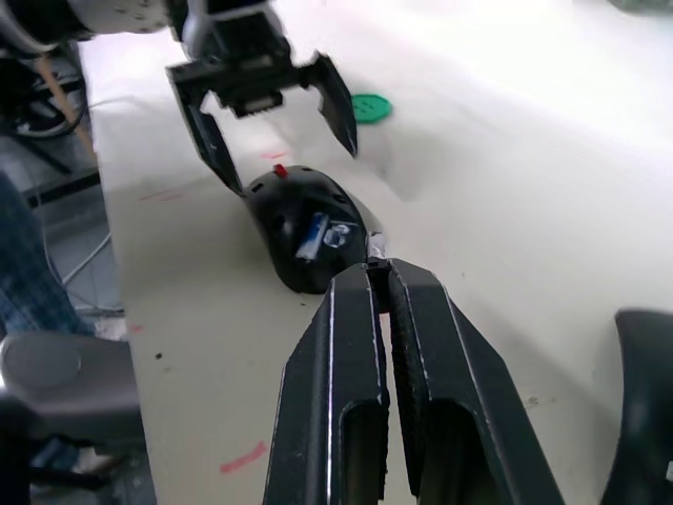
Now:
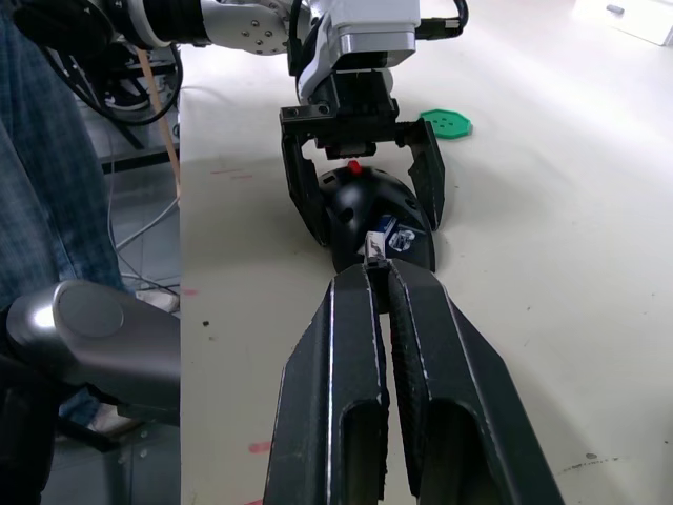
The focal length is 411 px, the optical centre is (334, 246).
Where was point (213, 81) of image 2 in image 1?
[125, 99]
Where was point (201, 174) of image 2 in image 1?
[128, 201]
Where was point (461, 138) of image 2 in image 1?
[382, 119]
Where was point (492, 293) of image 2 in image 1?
[430, 268]
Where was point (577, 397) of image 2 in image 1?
[518, 352]
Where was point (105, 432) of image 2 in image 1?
[93, 471]
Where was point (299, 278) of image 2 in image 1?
[244, 291]
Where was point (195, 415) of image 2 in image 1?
[163, 449]
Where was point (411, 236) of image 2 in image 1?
[345, 230]
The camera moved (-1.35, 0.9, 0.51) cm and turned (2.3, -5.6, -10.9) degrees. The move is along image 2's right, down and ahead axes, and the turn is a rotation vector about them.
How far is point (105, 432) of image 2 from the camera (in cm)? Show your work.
Same point in image 1: (93, 471)
Lens distortion: small
Corrected for the turn = (93, 471) rotated by (-2.3, 5.6, 10.9) degrees = (102, 435)
Shift in x = 102 - 105 = -3 px, too small to triangulate
Depth by eye ≈ 88.2 cm
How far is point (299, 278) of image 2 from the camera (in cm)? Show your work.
Same point in image 1: (244, 291)
Lens distortion: small
Corrected for the turn = (244, 291) rotated by (-2.3, 5.6, 10.9) degrees = (277, 293)
Shift in x = 277 - 299 = -22 px
Pixels from centre = 277 - 334 = -57 px
Depth = (focal length × move right - pixels from centre × move ahead) / shift = (411 × (-1.35) - (-57) × 0.51) / (-22) = (-554.85 - (-29.07)) / (-22) = -525.78 / (-22) = 23.9 cm
